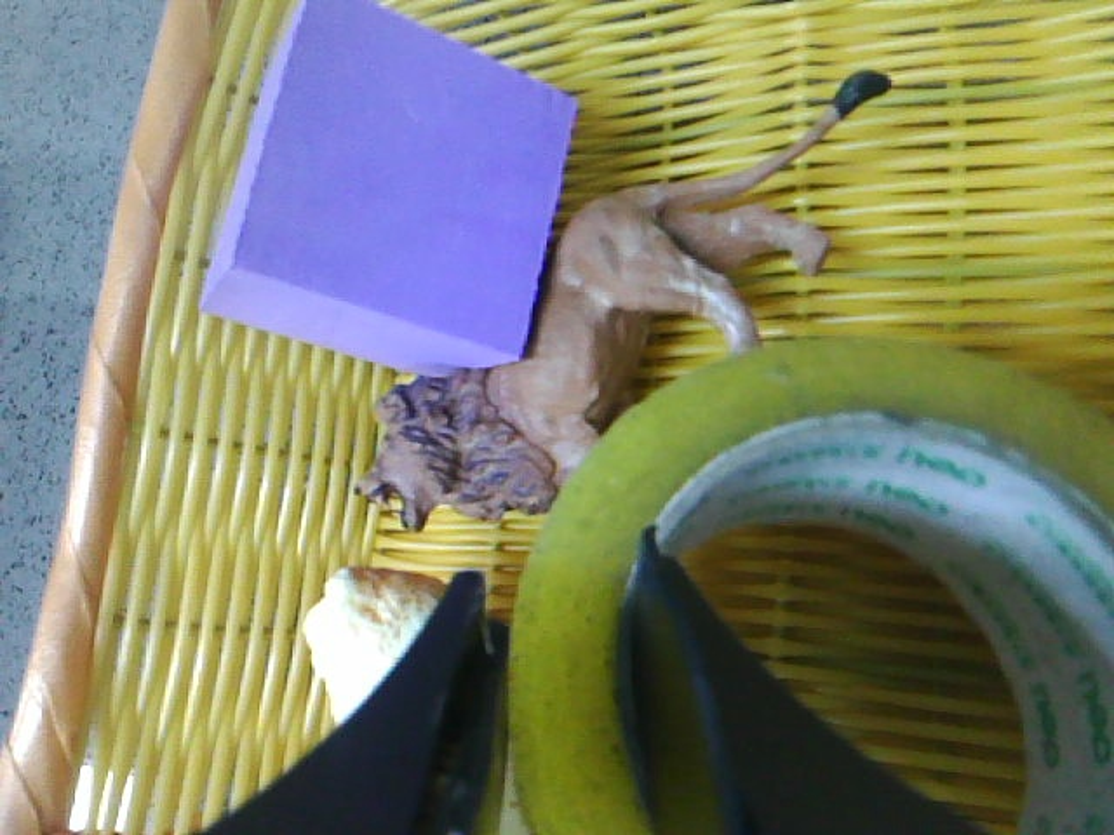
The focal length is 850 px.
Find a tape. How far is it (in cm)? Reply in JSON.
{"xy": [575, 576], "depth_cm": 10.5}
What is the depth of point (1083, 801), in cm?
12.5
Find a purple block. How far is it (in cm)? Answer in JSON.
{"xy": [392, 183], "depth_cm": 16.5}
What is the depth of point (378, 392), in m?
0.24
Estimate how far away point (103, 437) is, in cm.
20.1
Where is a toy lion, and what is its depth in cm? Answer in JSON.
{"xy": [575, 348], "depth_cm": 18.8}
